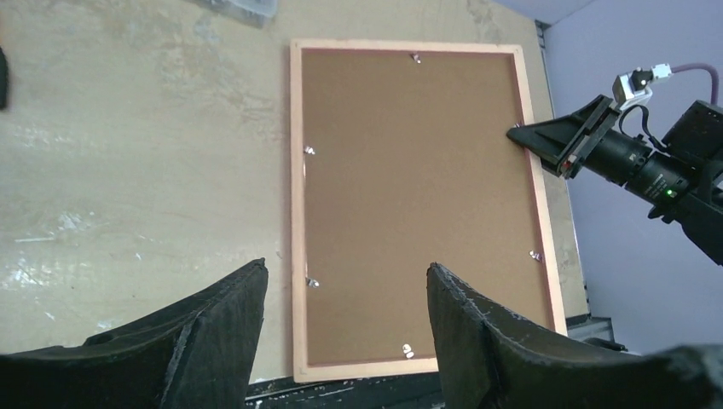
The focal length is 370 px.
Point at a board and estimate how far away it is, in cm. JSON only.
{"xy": [418, 187], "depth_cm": 48.0}
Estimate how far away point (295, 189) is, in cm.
45.3
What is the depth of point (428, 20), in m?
0.683
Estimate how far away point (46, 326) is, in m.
0.320
